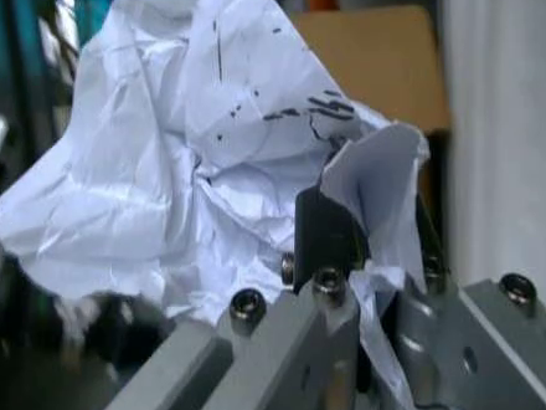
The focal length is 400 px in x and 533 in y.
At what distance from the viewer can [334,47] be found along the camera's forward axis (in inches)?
26.23

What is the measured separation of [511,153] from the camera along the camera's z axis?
0.561 metres

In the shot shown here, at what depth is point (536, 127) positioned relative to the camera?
0.539 meters

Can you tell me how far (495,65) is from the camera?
551 millimetres

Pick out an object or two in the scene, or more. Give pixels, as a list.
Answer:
- paper [197,168]

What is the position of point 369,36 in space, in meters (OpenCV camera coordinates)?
(0.173, -0.226, 0.692)

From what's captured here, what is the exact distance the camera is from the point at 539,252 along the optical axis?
1.848 ft

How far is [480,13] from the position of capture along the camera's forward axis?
547mm

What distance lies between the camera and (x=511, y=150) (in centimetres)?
56.0

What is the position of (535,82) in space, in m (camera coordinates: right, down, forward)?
(0.373, -0.130, 0.528)

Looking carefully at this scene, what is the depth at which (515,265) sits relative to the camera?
0.582 metres

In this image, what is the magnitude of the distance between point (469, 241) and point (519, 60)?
218 mm
